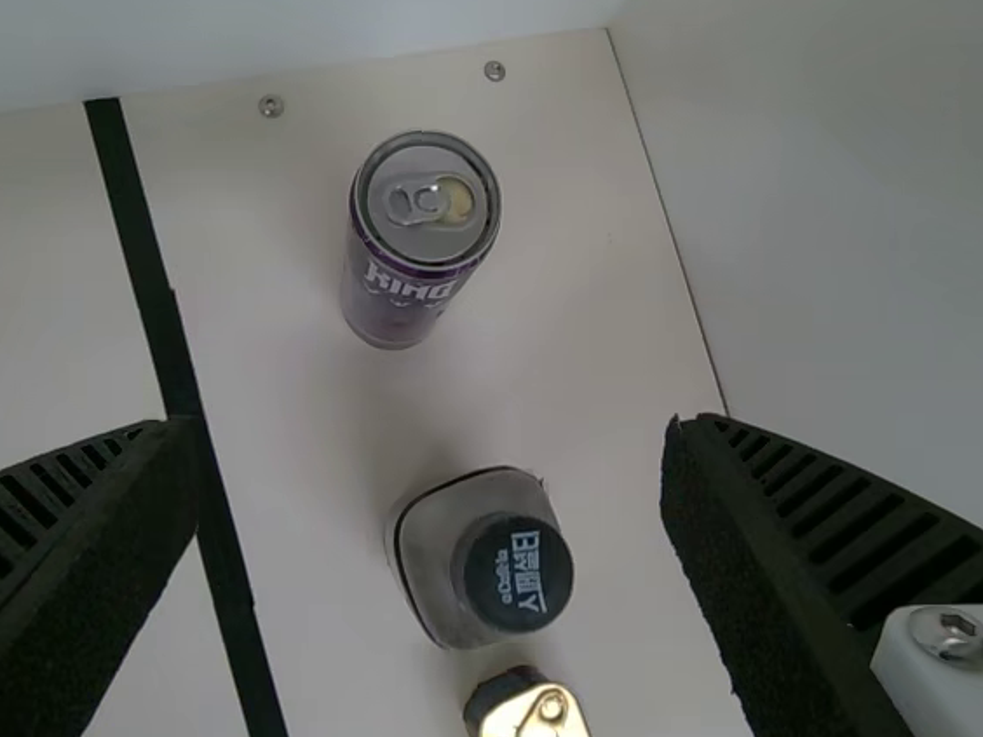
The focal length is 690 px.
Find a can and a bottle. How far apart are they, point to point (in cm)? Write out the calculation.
Can: at (426, 192), depth ≈ 25.1 cm
Bottle: at (480, 556), depth ≈ 22.5 cm
Offset in the image plane ≈ 12.9 cm
Depth offset = 25.1 - 22.5 = 2.6 cm
Distance = √(offset in the image plane² + depth offset²) = √(12.9² + 2.6²) = 13.2 cm
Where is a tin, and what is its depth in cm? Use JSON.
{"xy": [525, 723], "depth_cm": 33.6}
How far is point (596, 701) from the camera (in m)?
0.393
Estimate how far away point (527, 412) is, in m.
0.406
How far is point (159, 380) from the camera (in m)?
0.364
